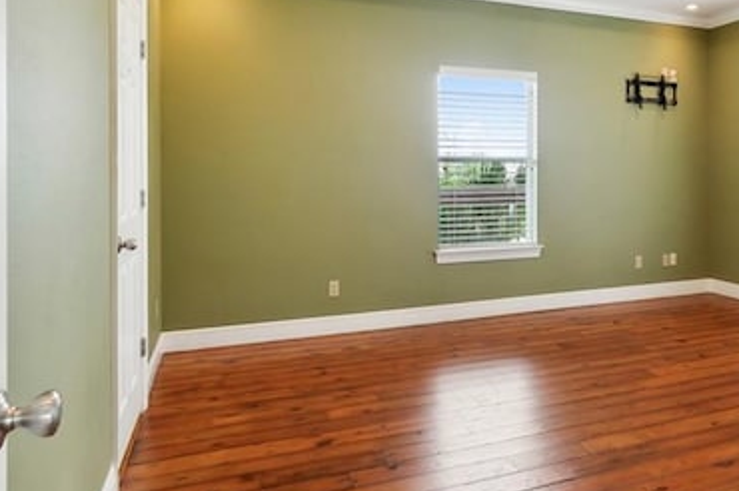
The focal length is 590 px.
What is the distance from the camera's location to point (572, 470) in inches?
99.6

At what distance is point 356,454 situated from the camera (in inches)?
111

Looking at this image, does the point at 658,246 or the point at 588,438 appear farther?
the point at 658,246

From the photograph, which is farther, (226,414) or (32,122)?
(226,414)

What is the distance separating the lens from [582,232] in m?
5.26

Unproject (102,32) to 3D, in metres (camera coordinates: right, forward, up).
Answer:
(-0.97, 2.31, 0.80)

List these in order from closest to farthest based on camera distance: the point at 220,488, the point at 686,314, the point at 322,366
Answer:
the point at 220,488 < the point at 322,366 < the point at 686,314

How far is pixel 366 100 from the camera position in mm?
4605

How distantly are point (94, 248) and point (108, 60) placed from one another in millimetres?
732

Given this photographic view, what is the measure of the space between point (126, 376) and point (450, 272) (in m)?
2.64

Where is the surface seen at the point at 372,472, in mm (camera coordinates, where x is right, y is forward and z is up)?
(39, 2646, -946)

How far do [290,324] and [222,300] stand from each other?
517 millimetres

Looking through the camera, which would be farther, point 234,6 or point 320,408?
point 234,6

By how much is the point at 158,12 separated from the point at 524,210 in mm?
3252

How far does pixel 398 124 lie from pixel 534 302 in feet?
6.59

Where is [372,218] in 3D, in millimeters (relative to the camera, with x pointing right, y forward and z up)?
(52, 4725, 227)

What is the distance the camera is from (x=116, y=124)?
8.18 ft

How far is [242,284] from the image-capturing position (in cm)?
457

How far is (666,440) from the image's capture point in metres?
2.72

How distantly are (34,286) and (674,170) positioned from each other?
218 inches

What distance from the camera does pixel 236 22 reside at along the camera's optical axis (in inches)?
171

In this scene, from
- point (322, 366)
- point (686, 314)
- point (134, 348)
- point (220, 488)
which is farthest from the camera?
point (686, 314)

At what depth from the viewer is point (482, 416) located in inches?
123
